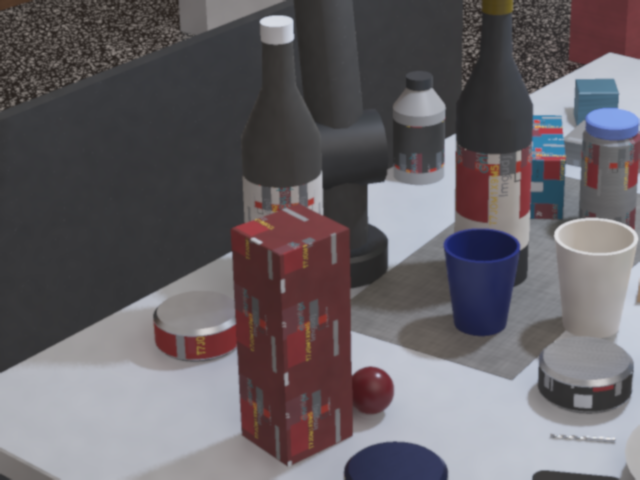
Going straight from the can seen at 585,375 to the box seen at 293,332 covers 1 foot.
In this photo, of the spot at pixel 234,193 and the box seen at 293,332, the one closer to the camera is the box seen at 293,332.
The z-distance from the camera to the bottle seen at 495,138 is 5 feet.
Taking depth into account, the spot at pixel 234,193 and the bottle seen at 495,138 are 2 feet apart.
